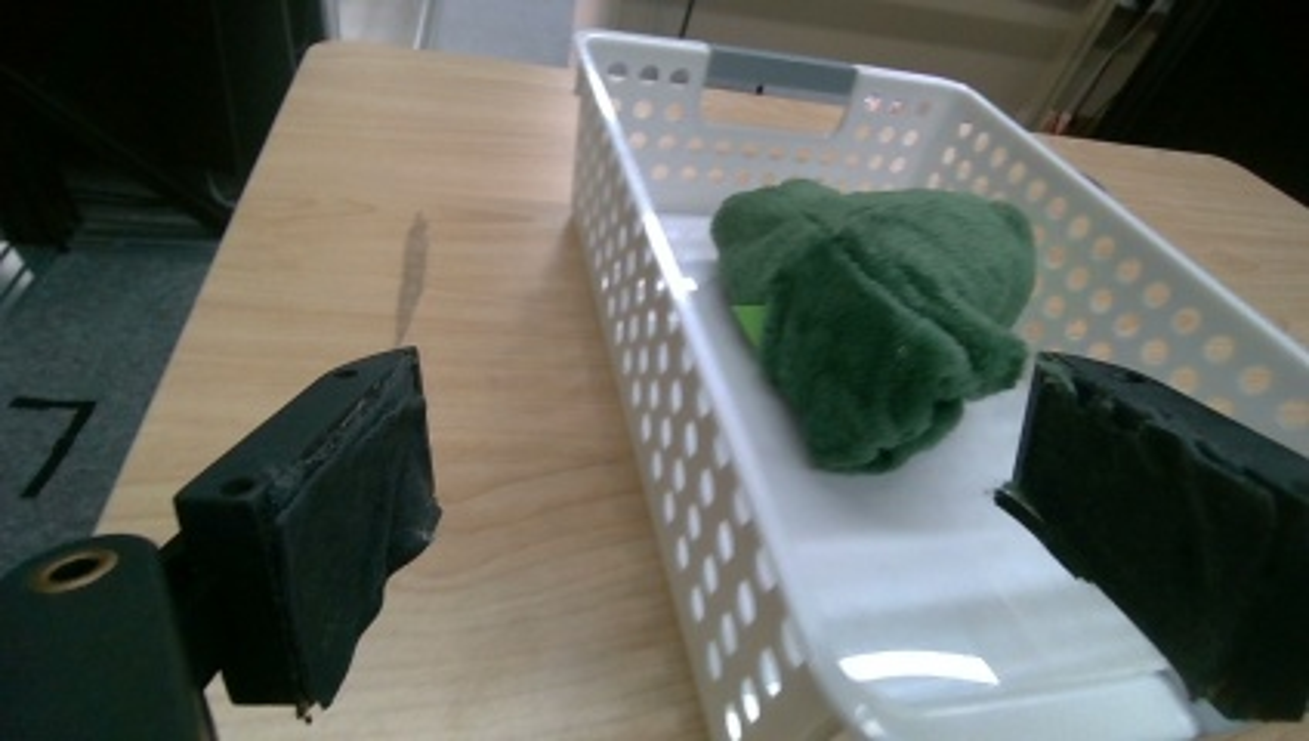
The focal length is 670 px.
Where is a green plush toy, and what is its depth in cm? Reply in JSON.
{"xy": [875, 279], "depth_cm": 21.9}
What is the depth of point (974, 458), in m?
0.266
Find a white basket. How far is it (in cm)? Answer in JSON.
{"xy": [887, 619], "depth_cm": 20.6}
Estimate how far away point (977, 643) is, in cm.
20.7
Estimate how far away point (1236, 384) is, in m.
0.227
